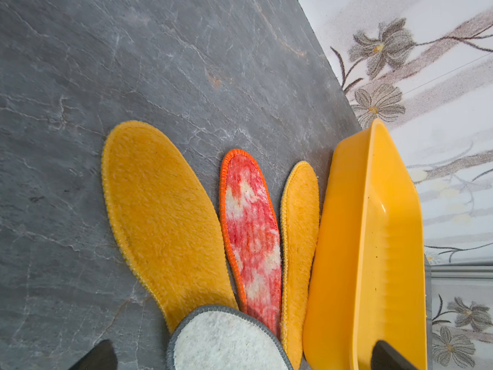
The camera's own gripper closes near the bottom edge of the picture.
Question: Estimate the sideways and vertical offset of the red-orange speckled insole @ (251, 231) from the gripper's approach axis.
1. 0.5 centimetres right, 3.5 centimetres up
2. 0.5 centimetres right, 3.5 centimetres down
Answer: 2. 0.5 centimetres right, 3.5 centimetres down

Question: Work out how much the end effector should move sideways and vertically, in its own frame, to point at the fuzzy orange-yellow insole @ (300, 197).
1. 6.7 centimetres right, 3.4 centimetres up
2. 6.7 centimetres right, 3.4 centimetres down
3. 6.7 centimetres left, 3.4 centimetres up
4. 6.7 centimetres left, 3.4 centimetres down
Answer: 2. 6.7 centimetres right, 3.4 centimetres down

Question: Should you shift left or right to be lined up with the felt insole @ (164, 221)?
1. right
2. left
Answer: 2. left

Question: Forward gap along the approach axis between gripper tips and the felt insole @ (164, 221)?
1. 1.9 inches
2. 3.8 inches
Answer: 2. 3.8 inches

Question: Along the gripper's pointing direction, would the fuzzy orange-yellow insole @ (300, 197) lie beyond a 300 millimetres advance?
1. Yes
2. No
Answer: 2. No

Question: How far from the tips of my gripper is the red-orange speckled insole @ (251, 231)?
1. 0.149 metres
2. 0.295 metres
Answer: 1. 0.149 metres

